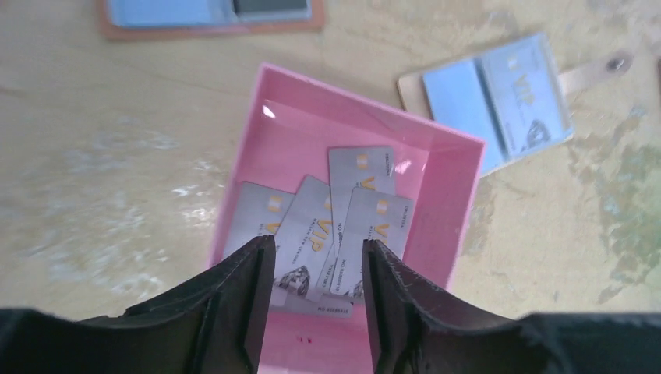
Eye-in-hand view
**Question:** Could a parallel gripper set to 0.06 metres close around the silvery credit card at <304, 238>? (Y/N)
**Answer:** Y.

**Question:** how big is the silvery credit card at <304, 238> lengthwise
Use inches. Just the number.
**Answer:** 3.5

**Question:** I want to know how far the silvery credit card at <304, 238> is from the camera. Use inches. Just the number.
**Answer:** 10.2

